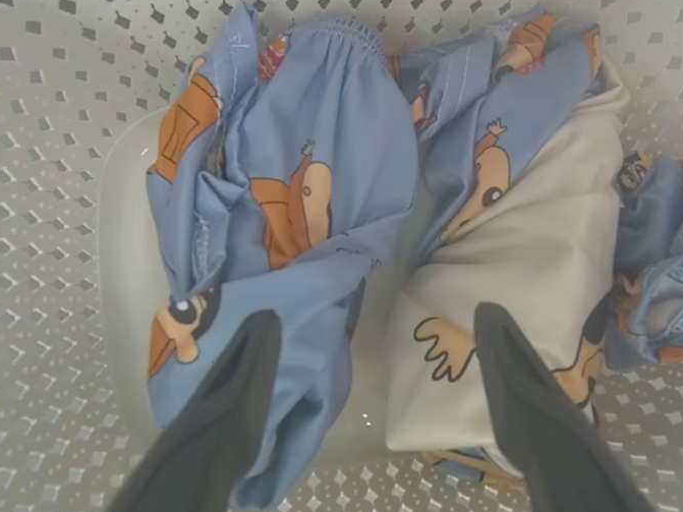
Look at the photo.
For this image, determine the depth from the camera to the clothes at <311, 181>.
Roughly 18.4 centimeters

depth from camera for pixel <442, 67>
Roughly 19.4 centimeters

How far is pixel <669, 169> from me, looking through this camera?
Roughly 16.8 centimeters

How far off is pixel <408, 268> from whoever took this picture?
Roughly 22.2 centimeters

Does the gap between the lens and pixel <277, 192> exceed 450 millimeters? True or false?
False

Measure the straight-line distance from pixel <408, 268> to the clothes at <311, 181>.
Roughly 6.4 centimeters

